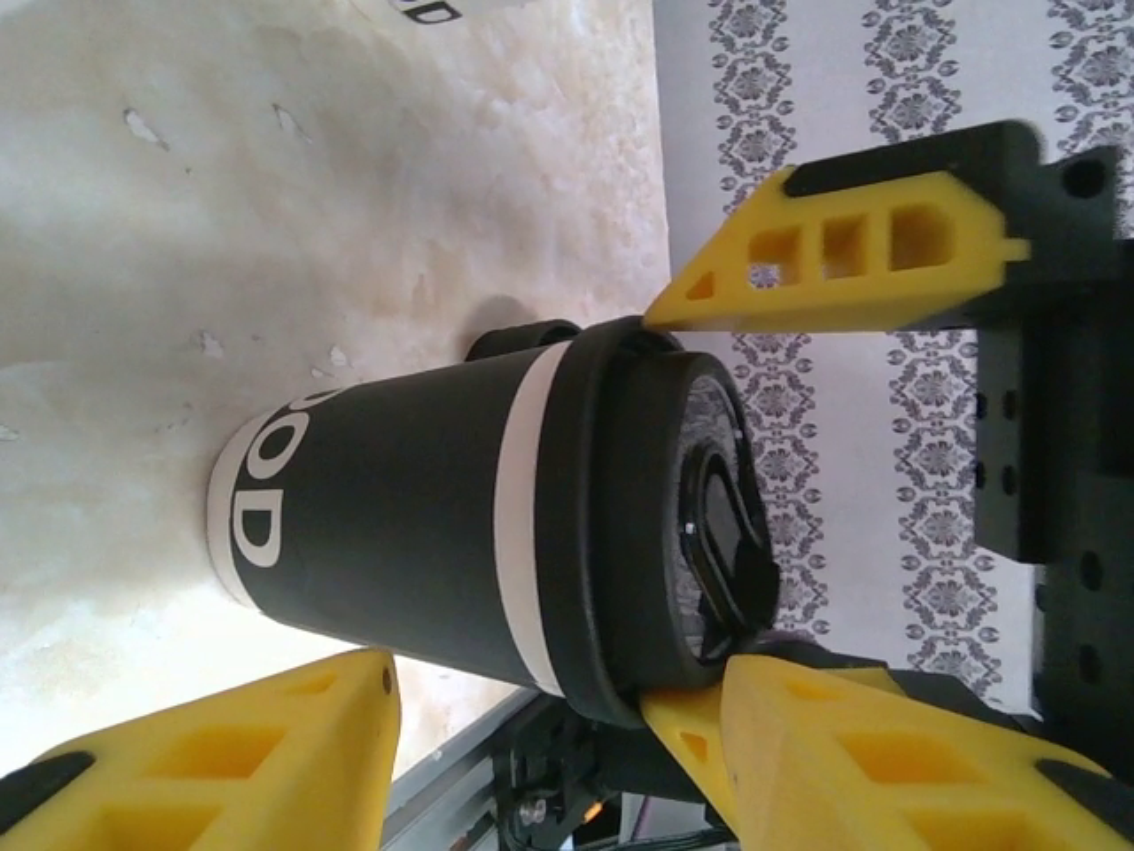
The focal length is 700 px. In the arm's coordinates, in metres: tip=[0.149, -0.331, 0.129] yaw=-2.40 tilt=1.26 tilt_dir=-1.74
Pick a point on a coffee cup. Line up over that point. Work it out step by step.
Coffee cup: at (408, 532)
Spot straight below the gripper: (25, 637)
Gap right in the picture ≈ 0.026 m
Gap up in the picture ≈ 0.021 m
Picture right, in the arm's axes = (cos(yaw), sin(yaw)) = (cos(-2.40), sin(-2.40)) = (-0.737, -0.675)
Picture up, in the arm's axes = (-sin(yaw), cos(yaw)) = (0.675, -0.737)
Move = gap right * picture right + gap up * picture up = 0.026 * (-0.737, -0.675) + 0.021 * (0.675, -0.737) = (-0.005, -0.033) m
New position = tip + move = (0.149, -0.331) + (-0.005, -0.033) = (0.144, -0.364) m
Distance to move = sqrt((-0.005)^2 + (-0.033)^2) = 0.033 m
Lined up already (within 0.02 m)? 0.033 >= 0.02, so no
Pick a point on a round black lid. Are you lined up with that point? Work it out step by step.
Round black lid: at (683, 532)
Spot straight below the gripper: (25, 637)
Gap right in the picture ≈ 0.039 m
Gap up in the picture ≈ 0.021 m
Picture right, in the arm's axes = (cos(yaw), sin(yaw)) = (cos(-2.40), sin(-2.40)) = (-0.737, -0.675)
Picture up, in the arm's axes = (-sin(yaw), cos(yaw)) = (0.675, -0.737)
Move = gap right * picture right + gap up * picture up = 0.039 * (-0.737, -0.675) + 0.021 * (0.675, -0.737) = (-0.015, -0.042) m
New position = tip + move = (0.149, -0.331) + (-0.015, -0.042) = (0.134, -0.373) m
Distance to move = sqrt((-0.015)^2 + (-0.042)^2) = 0.045 m
Lined up (within 0.02 m)? 0.045 >= 0.02, so no
